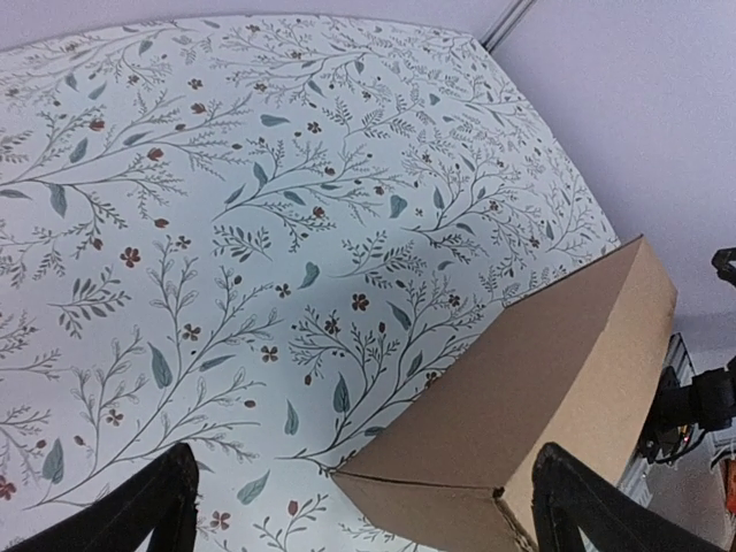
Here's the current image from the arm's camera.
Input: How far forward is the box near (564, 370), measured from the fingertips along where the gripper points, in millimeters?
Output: About 80 mm.
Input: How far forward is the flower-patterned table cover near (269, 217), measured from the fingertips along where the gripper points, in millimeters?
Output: About 267 mm.
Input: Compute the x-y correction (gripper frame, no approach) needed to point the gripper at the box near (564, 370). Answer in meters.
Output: Right by 0.102 m, down by 0.035 m.
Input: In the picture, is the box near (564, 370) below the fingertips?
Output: No.
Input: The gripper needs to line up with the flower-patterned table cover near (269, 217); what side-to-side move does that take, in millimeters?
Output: Left by 85 mm.
